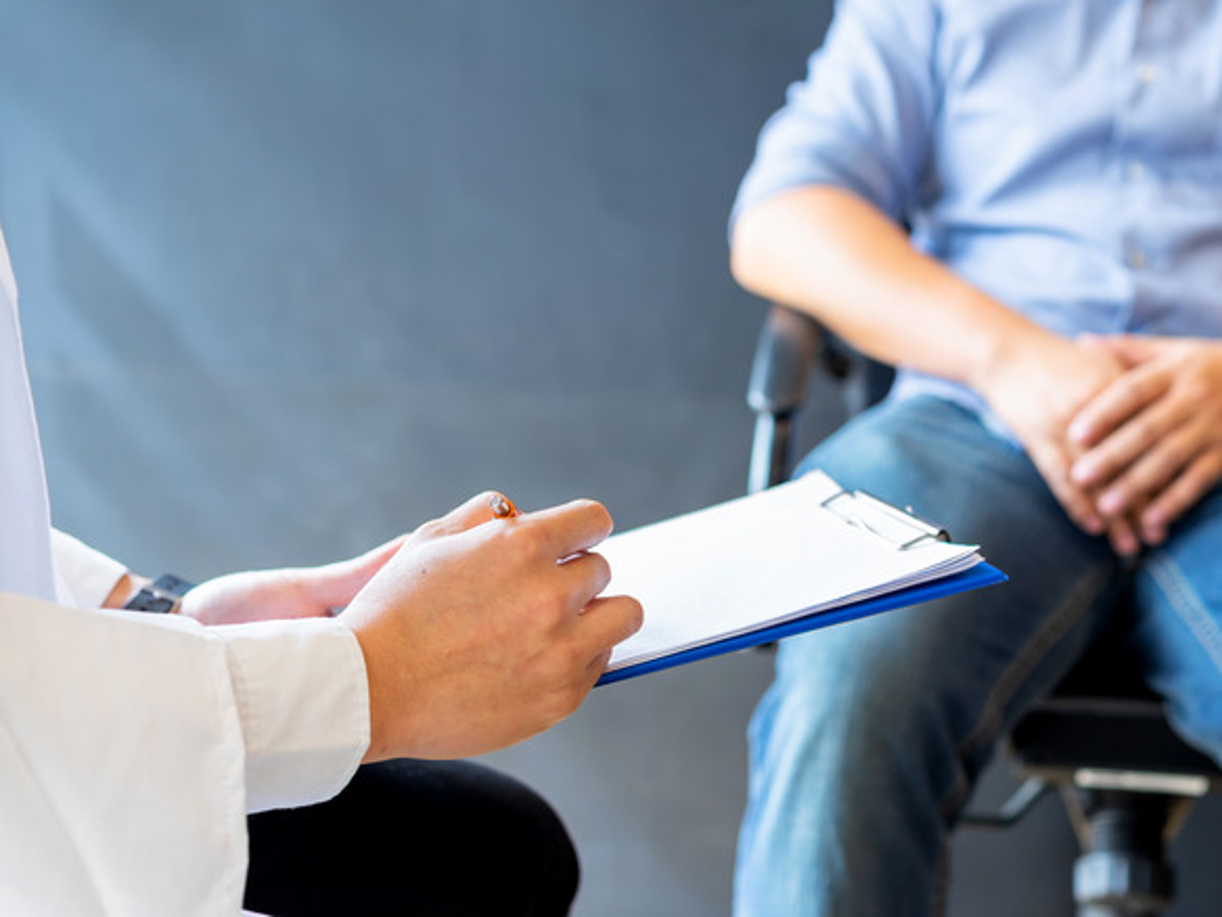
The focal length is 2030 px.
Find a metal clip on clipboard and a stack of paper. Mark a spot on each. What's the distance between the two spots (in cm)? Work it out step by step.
Metal clip on clipboard: pixel (884, 520), depth: about 112.5 cm
Stack of paper: pixel (777, 572), depth: about 108.7 cm
Gap in the image plane: about 6.4 cm
Depth gap = 112.5 - 108.7 = 3.8 cm
Distance = sqrt(gap in the image plane^2 + depth gap^2) = sqrt(6.4^2 + 3.8^2) = 7.4 cm
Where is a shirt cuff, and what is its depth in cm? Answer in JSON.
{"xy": [298, 708], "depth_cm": 94.0}
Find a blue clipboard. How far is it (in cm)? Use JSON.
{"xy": [821, 620], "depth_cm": 101.8}
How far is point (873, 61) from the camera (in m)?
1.727
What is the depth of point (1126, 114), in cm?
166.1
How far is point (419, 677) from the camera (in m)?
0.980
